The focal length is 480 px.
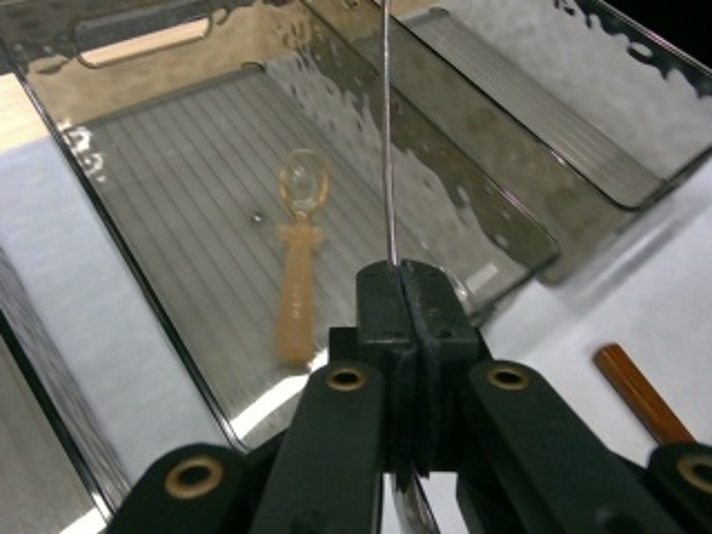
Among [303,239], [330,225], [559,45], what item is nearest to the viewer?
[303,239]

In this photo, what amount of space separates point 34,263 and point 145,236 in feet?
0.182

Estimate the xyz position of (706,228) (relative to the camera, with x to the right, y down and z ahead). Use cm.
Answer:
(24.4, -2.7, 33.3)

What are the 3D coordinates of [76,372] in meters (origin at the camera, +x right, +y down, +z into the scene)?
(-0.130, 0.049, 0.223)

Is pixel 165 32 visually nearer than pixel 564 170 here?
No

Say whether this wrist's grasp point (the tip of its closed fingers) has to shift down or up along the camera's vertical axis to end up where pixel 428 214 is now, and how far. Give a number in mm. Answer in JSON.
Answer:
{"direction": "up", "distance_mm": 37}

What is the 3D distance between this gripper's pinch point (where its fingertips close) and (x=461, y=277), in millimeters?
166

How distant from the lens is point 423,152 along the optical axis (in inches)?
9.87

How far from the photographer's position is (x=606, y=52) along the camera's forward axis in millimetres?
342

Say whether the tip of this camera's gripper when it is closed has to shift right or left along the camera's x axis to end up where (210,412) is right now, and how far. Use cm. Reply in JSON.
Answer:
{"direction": "left", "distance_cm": 7.7}

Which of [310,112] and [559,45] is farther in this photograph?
[559,45]

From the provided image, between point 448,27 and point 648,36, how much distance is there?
0.537 ft

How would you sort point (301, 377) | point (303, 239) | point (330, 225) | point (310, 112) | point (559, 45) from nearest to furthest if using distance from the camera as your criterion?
point (301, 377), point (303, 239), point (330, 225), point (310, 112), point (559, 45)

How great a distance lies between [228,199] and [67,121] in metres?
0.115

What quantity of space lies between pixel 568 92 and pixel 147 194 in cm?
31.8

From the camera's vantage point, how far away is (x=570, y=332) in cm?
27.2

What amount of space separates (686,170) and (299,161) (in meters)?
0.219

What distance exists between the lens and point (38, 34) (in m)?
0.257

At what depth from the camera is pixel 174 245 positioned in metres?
0.265

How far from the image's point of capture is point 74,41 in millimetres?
273

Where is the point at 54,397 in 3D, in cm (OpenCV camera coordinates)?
(-9.6, 4.2, 15.3)

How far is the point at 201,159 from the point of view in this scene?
0.988 feet

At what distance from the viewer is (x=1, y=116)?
29.9cm

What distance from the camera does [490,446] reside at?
61mm

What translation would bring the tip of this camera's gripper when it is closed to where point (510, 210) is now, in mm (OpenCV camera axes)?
(59, -33, 103)

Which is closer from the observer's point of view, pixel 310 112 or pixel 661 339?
pixel 661 339

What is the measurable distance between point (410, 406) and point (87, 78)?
30.6cm
